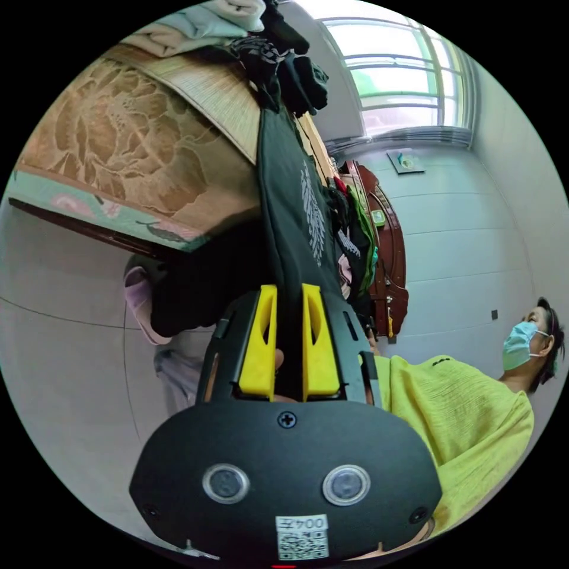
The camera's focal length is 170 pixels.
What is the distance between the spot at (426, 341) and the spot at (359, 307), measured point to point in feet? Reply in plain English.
Straight-line distance, the spot at (426, 341) to the spot at (359, 307): 3.5 ft.
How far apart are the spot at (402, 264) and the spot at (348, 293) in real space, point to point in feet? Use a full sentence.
distance from the spot at (402, 264) to the spot at (348, 293) is roughly 4.0 ft
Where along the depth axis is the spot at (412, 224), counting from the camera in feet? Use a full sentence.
The camera sees the spot at (412, 224) at a depth of 5.6 ft.
